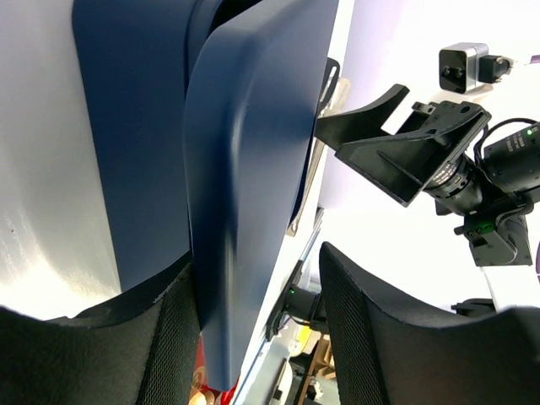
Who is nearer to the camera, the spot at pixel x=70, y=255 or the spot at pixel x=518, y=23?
The spot at pixel x=70, y=255.
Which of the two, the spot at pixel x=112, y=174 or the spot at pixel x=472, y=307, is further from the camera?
The spot at pixel x=472, y=307.
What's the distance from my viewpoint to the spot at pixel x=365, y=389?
75 mm.
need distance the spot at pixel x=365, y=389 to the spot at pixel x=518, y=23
761 mm.
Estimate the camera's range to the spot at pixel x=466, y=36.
628 mm.
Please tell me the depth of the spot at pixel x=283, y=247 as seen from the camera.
593 mm.
